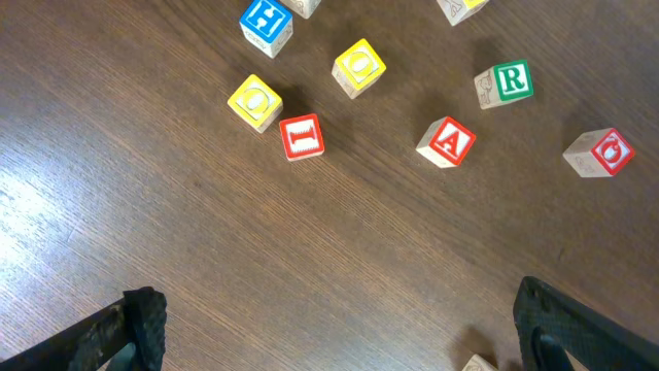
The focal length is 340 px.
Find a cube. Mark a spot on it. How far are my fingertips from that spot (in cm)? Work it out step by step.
Where the fingertips would meet: at (327, 304), depth: about 9.5 cm
Cube: at (357, 70), depth: about 26.1 cm
Forward = object depth - fingertip depth = 26.1 - 9.5 = 16.6 cm
Right of the fingertips: about 2.2 cm
Down from the fingertips: about -12.4 cm
Straight-line distance = sqrt(forward^2 + right^2 + down^2) = sqrt(16.6^2 + 2.2^2 + (-12.4)^2) = 20.8 cm
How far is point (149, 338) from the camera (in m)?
0.082
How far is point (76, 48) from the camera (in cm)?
27.2
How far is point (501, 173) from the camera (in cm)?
30.2
